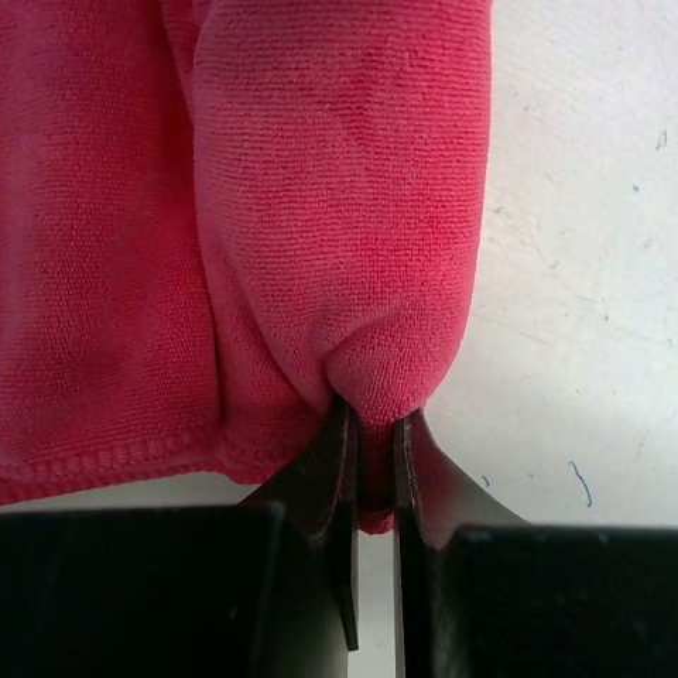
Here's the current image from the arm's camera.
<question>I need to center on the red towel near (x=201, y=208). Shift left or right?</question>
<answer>left</answer>
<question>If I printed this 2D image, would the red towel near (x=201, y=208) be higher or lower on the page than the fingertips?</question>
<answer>higher</answer>
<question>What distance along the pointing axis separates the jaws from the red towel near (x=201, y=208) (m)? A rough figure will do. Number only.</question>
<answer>0.03</answer>
